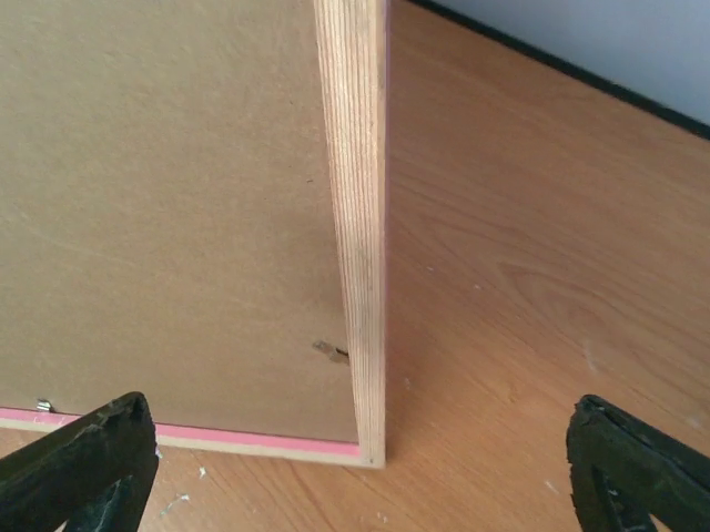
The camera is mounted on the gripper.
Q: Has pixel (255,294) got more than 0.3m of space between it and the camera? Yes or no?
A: no
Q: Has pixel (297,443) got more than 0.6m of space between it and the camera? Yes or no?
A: no
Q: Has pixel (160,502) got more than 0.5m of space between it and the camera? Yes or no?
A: no
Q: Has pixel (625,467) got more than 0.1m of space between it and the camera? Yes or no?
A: no
